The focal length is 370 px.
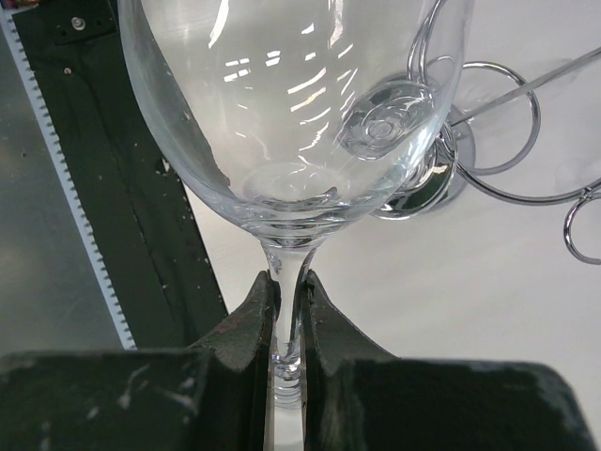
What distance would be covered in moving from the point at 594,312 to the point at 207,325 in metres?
0.50

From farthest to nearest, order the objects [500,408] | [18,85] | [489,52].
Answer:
[489,52]
[18,85]
[500,408]

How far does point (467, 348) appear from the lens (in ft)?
1.55

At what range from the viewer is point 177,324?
438mm

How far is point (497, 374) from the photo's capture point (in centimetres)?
3.3

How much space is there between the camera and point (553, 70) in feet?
1.50

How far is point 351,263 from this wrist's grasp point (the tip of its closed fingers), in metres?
0.31

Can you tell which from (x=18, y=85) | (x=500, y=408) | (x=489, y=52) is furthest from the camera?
(x=489, y=52)

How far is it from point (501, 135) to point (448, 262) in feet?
0.57

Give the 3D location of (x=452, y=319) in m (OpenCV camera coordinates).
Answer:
(0.194, 0.117, 0.468)

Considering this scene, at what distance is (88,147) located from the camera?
41.8 centimetres

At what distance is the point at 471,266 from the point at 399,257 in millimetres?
95

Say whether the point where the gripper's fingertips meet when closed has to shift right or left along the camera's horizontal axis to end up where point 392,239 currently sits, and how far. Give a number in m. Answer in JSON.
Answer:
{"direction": "right", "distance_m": 0.117}

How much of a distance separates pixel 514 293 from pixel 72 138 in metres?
0.57

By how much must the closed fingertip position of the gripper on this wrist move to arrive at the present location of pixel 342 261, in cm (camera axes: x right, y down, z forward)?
(5.5, 2.0, 30.4)

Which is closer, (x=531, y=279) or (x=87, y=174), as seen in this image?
(x=87, y=174)

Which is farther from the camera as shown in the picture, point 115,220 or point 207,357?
point 115,220

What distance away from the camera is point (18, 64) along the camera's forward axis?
0.41m

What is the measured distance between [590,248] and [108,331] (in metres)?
0.62

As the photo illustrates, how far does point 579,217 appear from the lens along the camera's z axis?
47.2 centimetres

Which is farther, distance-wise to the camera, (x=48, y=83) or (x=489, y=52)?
(x=489, y=52)

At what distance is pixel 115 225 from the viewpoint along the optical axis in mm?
425

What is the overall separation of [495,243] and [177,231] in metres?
0.40

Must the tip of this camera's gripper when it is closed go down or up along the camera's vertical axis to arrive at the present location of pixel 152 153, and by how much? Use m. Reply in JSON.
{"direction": "up", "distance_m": 0.107}

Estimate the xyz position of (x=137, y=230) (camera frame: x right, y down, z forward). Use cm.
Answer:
(-19.0, 0.2, 42.7)

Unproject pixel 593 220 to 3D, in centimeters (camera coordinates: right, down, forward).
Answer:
(38.2, -1.1, 47.4)

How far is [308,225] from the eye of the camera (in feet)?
0.26
